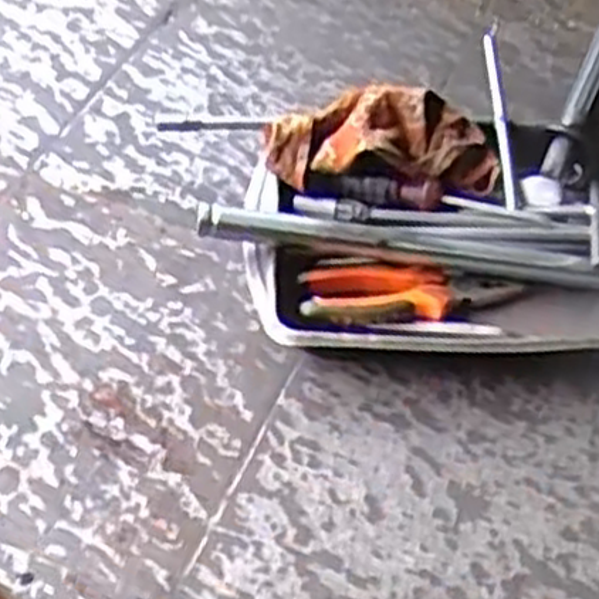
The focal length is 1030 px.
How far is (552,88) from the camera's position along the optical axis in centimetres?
96.6

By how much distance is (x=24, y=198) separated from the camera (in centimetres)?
87.3

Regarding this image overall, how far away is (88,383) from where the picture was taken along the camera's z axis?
0.751 metres

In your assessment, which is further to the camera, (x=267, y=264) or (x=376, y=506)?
(x=267, y=264)

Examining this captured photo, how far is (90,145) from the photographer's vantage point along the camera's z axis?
91.6 cm

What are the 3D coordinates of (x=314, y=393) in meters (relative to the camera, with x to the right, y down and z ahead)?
(0.011, 0.068, 0.747)

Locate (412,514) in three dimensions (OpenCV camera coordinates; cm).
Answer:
(7.4, 14.2, 67.8)

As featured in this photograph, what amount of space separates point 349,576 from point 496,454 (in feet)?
0.447

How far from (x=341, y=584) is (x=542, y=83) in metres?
0.537

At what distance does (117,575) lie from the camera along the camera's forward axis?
655 mm

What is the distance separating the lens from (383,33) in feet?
3.319

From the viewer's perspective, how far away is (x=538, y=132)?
0.855m

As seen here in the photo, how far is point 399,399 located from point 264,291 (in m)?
0.125

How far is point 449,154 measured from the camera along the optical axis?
2.671ft

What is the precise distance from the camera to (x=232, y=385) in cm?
74.8

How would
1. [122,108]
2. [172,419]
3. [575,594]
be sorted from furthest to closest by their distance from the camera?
[122,108]
[172,419]
[575,594]

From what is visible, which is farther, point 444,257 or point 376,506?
point 444,257

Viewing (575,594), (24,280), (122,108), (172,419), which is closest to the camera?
(575,594)

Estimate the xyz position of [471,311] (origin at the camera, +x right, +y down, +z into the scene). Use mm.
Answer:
(131, 9, 779)

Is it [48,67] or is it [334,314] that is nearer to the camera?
[334,314]

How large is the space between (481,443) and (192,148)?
373 millimetres

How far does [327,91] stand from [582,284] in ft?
1.005

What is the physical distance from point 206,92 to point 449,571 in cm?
50.5
